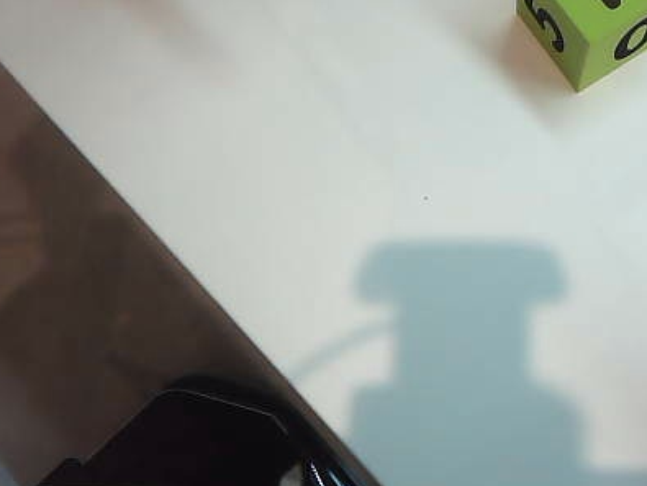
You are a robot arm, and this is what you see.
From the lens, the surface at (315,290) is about 350mm away.
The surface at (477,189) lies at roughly 343mm from the camera.
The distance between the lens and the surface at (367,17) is 373mm.
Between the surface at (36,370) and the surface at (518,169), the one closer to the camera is the surface at (518,169).
